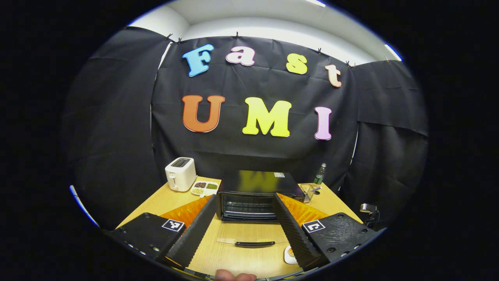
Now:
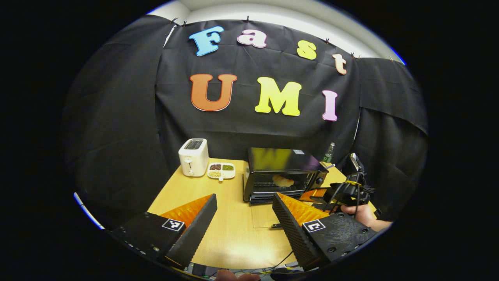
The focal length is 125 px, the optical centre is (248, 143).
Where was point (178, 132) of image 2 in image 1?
[171, 150]
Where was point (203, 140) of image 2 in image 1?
[190, 159]
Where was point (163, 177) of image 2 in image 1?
[156, 189]
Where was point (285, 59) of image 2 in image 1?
[274, 76]
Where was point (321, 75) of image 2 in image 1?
[312, 90]
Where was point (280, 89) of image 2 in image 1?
[269, 110]
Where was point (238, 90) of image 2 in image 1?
[226, 112]
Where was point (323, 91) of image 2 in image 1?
[316, 108]
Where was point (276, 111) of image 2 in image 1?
[264, 132]
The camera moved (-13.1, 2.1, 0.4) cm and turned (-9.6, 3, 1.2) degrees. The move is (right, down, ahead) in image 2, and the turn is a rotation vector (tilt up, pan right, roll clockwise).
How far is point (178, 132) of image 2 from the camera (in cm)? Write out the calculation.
Match in image 1: (171, 150)
Lens distortion: too large to triangulate
Depth by eye ≈ 78.0 cm
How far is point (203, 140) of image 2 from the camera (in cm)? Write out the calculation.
Match in image 1: (190, 159)
Lens distortion: too large to triangulate
Depth by eye ≈ 70.0 cm
